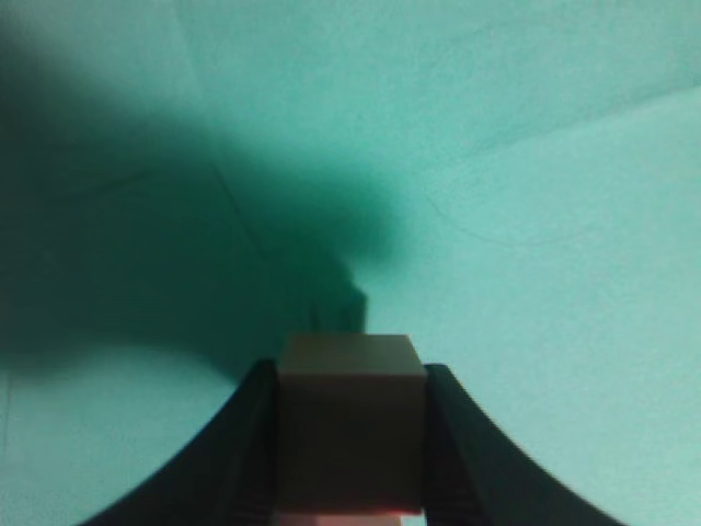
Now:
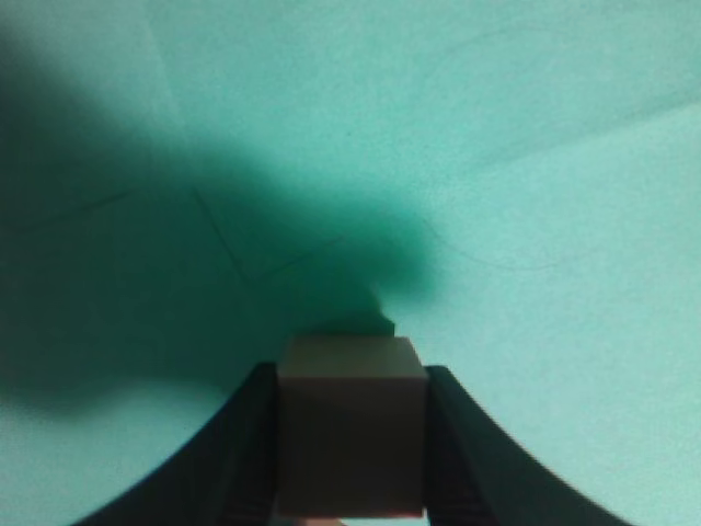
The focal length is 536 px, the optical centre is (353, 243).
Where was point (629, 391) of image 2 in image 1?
[619, 362]
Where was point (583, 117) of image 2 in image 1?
[578, 104]
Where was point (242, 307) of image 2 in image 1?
[259, 279]
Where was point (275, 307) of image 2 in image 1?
[289, 279]
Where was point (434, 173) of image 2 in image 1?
[439, 155]
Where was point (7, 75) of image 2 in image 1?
[42, 59]
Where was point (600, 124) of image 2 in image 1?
[594, 110]
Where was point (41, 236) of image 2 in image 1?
[72, 210]
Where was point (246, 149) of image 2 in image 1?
[264, 131]
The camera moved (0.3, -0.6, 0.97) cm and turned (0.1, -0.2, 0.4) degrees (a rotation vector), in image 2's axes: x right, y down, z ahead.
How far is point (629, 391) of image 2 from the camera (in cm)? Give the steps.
Same point in image 1: (619, 362)
Lens distortion: small
Without the rotation = (619, 362) rotated by (-0.1, 0.2, -0.4) degrees = (622, 361)
Parallax in y = 361 - 391 = -30 px
Pixels from centre = 361 - 243 = 118 px
Depth = (focal length * move down - pixels from centre * move ahead) / parallax = (536 * (-0.6) - 118 * 0.97) / (-30) = (-321.6 - 114.46) / (-30) = -436.06 / (-30) = 14.5 cm
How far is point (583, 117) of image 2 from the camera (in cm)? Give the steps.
Same point in image 1: (578, 104)
Lens distortion: small
Without the rotation = (578, 104) rotated by (-0.1, 0.2, -0.4) degrees = (579, 103)
Parallax in y = 103 - 117 = -14 px
Pixels from centre = 103 - 243 = -140 px
Depth = (focal length * move down - pixels from centre * move ahead) / parallax = (536 * (-0.6) - (-140) * 0.97) / (-14) = (-321.6 - (-135.8)) / (-14) = -185.8 / (-14) = 13.3 cm
